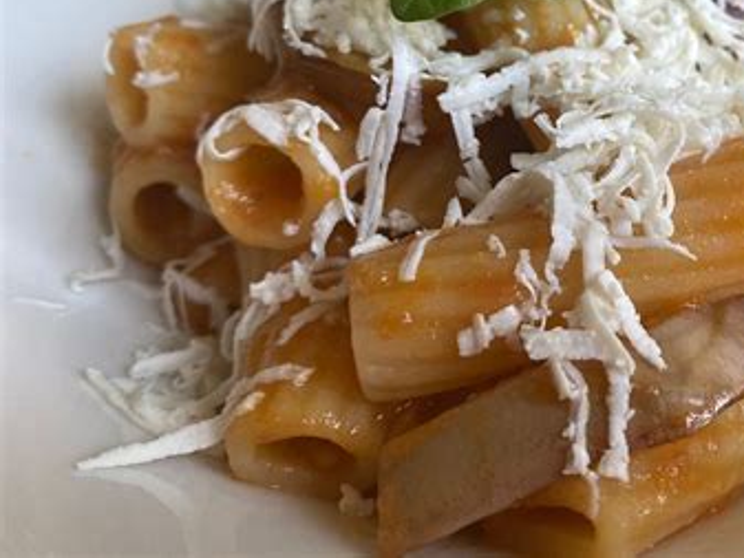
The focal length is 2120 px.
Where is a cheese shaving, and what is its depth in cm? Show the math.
Position in the image: (197, 428)
Edges: (82, 470), (310, 369)
Size in pixels = sqrt((310 - 82)^2 + (470 - 369)^2) = 249 px
True size: about 2.5 cm
Distance from the camera = focal length * true size / size in pixels = 2120 * 2.5 / 249 = 21.3 cm
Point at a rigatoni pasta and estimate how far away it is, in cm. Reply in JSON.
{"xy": [711, 219], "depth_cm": 21.1}
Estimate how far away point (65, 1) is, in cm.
27.6
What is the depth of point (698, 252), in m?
0.210
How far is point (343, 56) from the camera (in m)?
0.227
